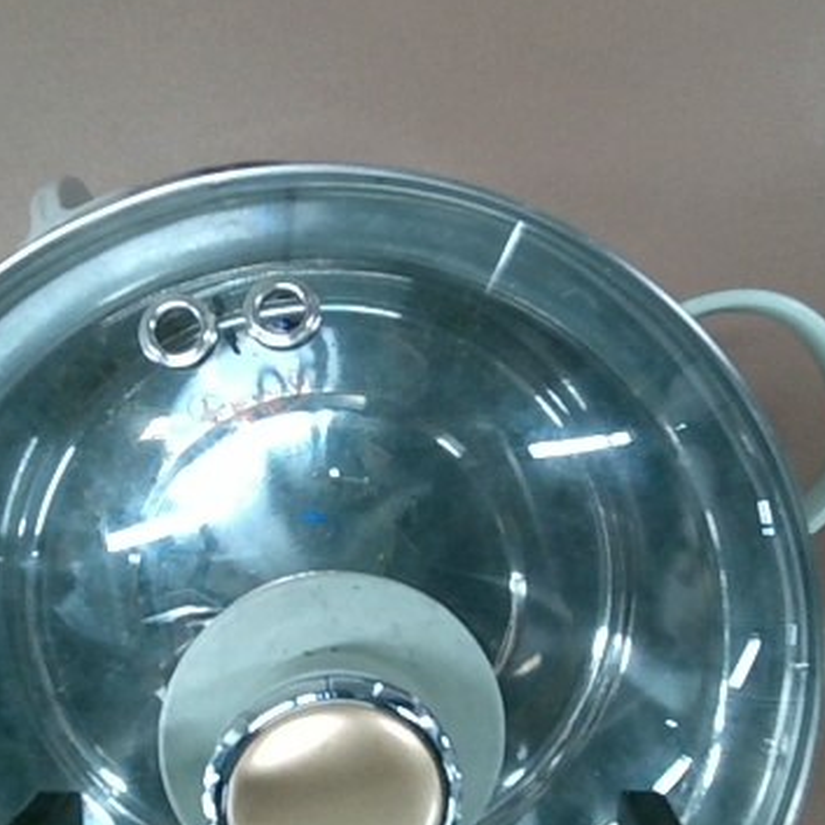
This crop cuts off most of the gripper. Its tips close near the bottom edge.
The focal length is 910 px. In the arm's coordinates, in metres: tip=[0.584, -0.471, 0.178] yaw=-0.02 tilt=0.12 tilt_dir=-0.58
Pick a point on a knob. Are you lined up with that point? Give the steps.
Knob: pixel (333, 807)
Going straight down, the gripper lands at: (352, 810)
Offset right in the image ~ -0.004 m
Offset up in the image ~ 0.004 m
Image right, in the arm's axes = (cos(yaw), sin(yaw)) = (cos(-0.02), sin(-0.02)) = (1.000, -0.020)
Image up, in the arm's axes = (-sin(yaw), cos(yaw)) = (0.020, 1.000)
Move = offset right * image right + offset up * image up = -0.004 * (1.000, -0.020) + 0.004 * (0.020, 1.000) = (-0.004, 0.004) m
Goal = tip + move = (0.584, -0.471) + (-0.004, 0.004) = (0.580, -0.467) m
Distance to move = sqrt((-0.004)**2 + 0.004**2) = 0.006 m
Lined up (within 0.02 m)? 0.006 < 0.02, so yes
